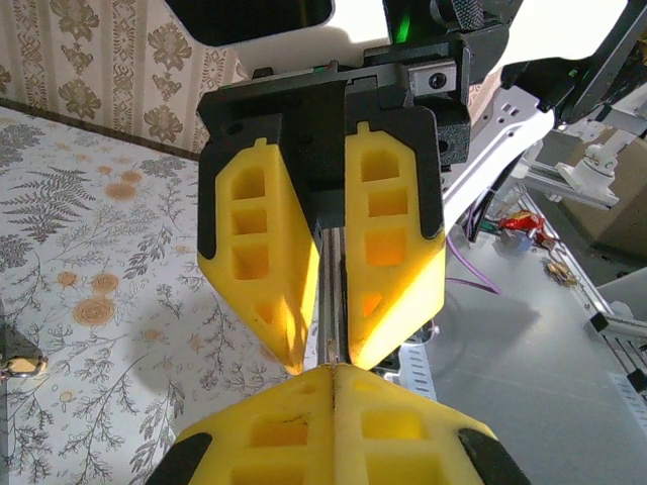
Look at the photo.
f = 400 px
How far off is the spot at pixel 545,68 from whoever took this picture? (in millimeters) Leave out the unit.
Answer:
376
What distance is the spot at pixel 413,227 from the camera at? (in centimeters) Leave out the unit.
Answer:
10.2
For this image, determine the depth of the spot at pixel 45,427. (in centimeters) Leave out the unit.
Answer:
33.2
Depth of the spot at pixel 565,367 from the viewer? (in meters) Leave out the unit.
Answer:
0.615
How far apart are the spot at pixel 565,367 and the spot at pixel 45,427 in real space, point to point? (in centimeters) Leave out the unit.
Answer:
67.9
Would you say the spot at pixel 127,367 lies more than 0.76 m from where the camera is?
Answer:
nope
